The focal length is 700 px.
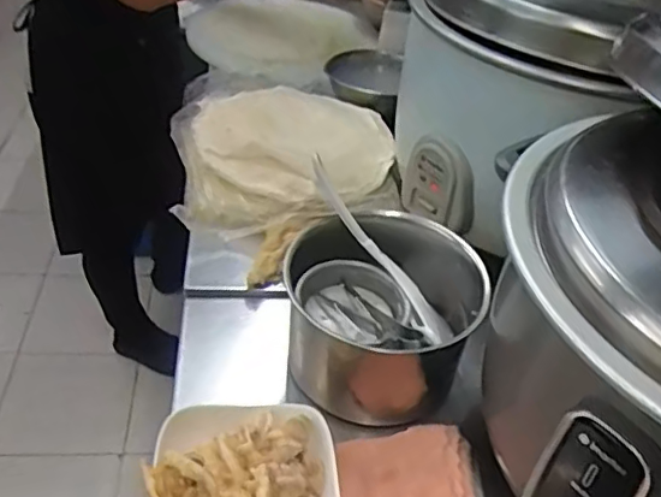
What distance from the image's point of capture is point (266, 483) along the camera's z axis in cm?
55.6

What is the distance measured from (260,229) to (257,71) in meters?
0.412

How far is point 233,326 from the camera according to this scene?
30.63 inches

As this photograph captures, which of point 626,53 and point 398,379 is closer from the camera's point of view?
point 626,53

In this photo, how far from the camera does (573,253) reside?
523 mm

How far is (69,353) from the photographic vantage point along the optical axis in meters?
1.735

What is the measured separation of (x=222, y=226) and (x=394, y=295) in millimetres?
258

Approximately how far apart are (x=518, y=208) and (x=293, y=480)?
0.283m

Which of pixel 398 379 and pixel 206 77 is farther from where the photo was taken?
pixel 206 77

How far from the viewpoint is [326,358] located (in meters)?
0.686

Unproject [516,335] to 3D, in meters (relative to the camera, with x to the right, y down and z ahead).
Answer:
(0.158, 0.074, 0.598)

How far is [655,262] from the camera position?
1.674ft

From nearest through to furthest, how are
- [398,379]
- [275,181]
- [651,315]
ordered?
[651,315], [398,379], [275,181]

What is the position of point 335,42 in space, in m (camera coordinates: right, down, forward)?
(0.011, -0.435, 1.485)

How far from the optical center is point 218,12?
1.424m

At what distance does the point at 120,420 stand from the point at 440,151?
1.333 meters

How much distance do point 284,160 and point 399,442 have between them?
399mm

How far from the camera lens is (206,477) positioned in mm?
545

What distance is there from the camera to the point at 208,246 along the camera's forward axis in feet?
2.773

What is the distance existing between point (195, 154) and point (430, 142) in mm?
310

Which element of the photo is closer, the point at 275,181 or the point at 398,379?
the point at 398,379

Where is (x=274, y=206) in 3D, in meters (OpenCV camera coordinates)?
(-0.069, -0.052, 0.871)

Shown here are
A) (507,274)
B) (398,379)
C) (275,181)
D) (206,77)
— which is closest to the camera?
(507,274)
